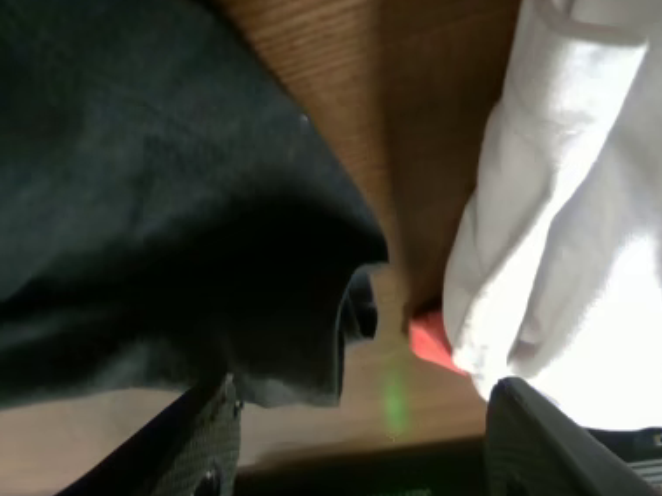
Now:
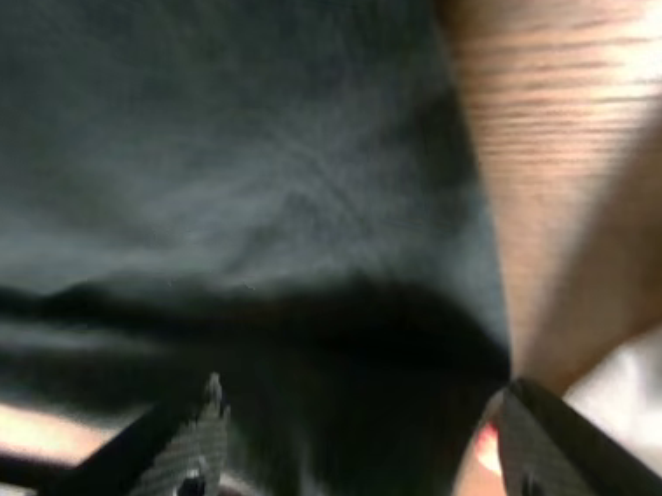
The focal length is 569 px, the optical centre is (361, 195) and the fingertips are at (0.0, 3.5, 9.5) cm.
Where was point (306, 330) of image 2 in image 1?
[210, 253]
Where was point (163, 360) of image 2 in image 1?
[114, 320]
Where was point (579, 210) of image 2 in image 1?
[372, 103]
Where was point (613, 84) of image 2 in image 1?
out of view
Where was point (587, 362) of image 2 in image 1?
[451, 235]
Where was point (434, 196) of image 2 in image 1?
[256, 114]
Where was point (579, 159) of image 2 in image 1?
[350, 62]
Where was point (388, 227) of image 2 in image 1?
[236, 149]
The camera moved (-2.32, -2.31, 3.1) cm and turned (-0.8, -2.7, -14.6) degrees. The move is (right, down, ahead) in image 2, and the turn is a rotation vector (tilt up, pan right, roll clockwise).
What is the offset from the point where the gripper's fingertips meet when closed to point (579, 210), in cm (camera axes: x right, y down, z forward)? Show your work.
Match in image 1: (372, 103)
Lens distortion: small
With the camera's turn undone = (372, 103) rotated by (0.8, 2.7, 14.6) degrees = (423, 104)
Shift in x = 423 - 579 = -156 px
Pixels from centre = 423 - 361 = 62 px
Depth = (focal length * move right - pixels from centre * move ahead) / shift = (569 * (-2.32) - 62 * 3.1) / (-156) = (-1320.08 - 192.2) / (-156) = -1512.28 / (-156) = 9.7 cm
Right of the camera = (x - centre x) * depth / focal length = (579 - 361) * 9.7 / 569 = 3.7 cm
Down from the camera = (y - centre y) * depth / focal length = (210 - 195) * 9.7 / 569 = 0.3 cm
From the fingertips = (right, down, depth) - fingertips = (3.7, 0.3, 9.7) - (0.0, 3.5, 9.5) = (3.7, -3.2, 0.2) cm
Between the fingers? no
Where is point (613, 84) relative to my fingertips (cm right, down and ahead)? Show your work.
Match in image 1: out of view, so can't triangulate
Depth: about 7.7 cm
Right of the camera = (x - centre x) * depth / focal length = (613 - 361) * 7.7 / 569 = 3.4 cm
Down from the camera = (y - centre y) * depth / focal length = (84 - 195) * 7.7 / 569 = -1.5 cm
From the fingertips = (right, down, depth) - fingertips = (3.4, -1.5, 7.7) - (0.0, 3.5, 9.5) = (3.4, -5.0, -1.8) cm
Between the fingers? no
